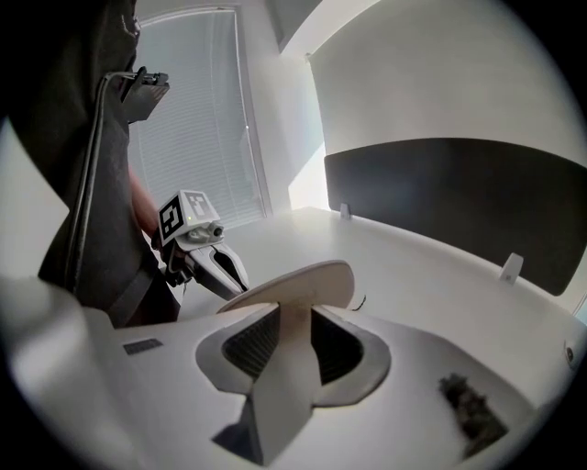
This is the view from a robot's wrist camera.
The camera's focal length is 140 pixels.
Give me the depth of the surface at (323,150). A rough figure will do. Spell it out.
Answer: Eighty centimetres.
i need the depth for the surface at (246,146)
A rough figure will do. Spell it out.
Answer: Sixty-five centimetres.
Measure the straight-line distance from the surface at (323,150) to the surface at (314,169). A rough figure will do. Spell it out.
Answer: Fourteen centimetres.
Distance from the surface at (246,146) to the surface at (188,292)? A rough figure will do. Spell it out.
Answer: Seventy-one centimetres.
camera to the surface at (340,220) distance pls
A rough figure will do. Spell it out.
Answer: Fifty-three centimetres.
